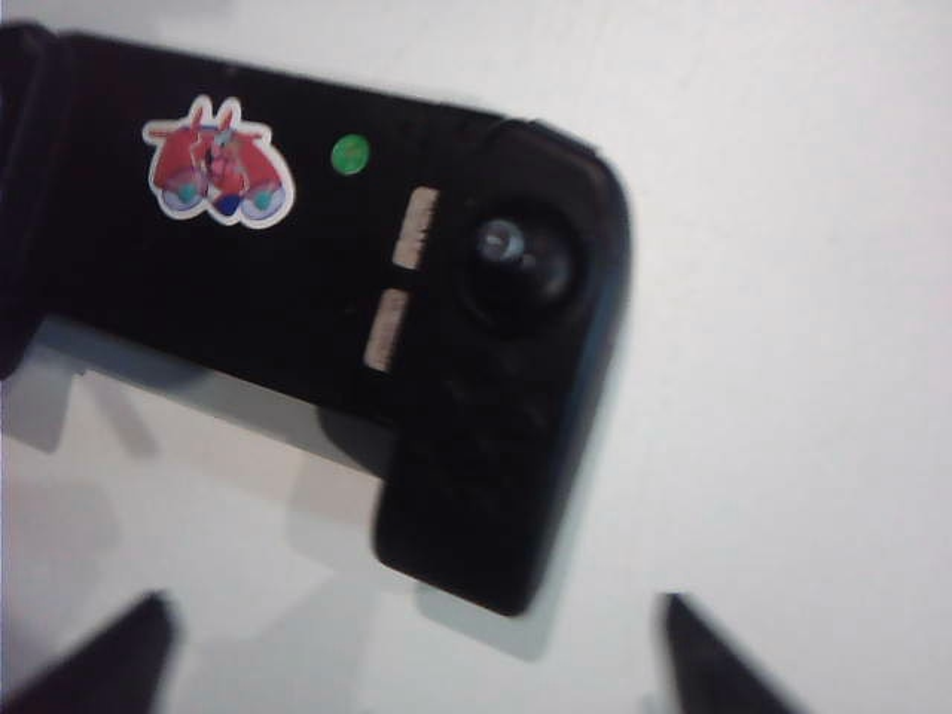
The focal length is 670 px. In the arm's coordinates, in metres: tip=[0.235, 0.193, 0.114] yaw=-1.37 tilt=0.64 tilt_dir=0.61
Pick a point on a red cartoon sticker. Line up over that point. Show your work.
Red cartoon sticker: at (216, 162)
Where the gripper would land: (505, 541)
Error right in the image ~ -0.084 m
Error up in the image ~ 0.089 m
Image right, in the arm's axes = (cos(yaw), sin(yaw)) = (cos(-1.37), sin(-1.37)) = (0.199, -0.980)
Image up, in the arm's axes = (-sin(yaw), cos(yaw)) = (0.980, 0.199)
Move = error right * image right + error up * image up = -0.084 * (0.199, -0.980) + 0.089 * (0.980, 0.199) = (0.071, 0.100) m
New position = tip + move = (0.235, 0.193) + (0.071, 0.100) = (0.306, 0.293) m
Length of the move = sqrt(0.071**2 + 0.100**2) = 0.123 m
Lined up already (within 0.02 m)? 0.123 >= 0.02, so no
